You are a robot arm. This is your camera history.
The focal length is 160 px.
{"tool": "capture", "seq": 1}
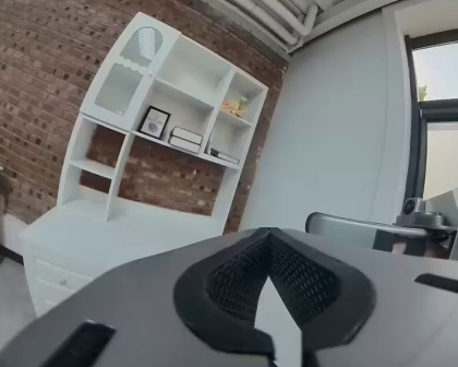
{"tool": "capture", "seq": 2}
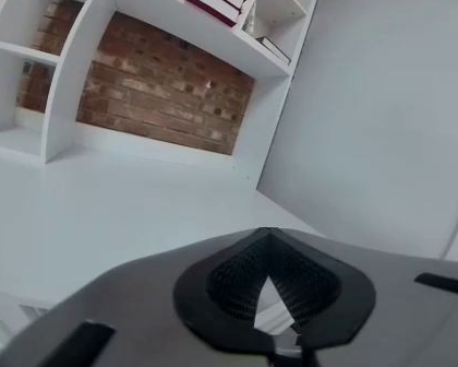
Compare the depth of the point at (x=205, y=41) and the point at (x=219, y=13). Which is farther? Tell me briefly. The point at (x=205, y=41).
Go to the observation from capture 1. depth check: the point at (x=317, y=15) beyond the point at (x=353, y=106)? yes
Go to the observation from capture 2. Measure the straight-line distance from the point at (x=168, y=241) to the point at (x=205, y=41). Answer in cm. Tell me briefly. Looks like 64.2 cm.
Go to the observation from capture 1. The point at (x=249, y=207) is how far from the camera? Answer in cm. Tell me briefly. It's roughly 149.4 cm from the lens.
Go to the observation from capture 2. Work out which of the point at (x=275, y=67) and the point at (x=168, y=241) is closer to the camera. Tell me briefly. The point at (x=168, y=241).
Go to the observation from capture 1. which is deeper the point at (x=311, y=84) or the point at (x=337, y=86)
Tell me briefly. It's the point at (x=311, y=84).
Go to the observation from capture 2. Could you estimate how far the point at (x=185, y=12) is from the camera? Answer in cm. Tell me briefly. Estimated at 32.7 cm.
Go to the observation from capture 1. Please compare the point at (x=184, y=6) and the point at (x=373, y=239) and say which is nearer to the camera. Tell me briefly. The closer one is the point at (x=373, y=239).
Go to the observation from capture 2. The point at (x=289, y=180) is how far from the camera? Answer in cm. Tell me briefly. Depth: 92.7 cm.
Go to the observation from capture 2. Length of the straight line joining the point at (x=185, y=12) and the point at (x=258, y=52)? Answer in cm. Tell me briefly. ~26.9 cm
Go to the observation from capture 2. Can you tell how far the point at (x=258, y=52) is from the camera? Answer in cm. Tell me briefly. 44.2 cm.
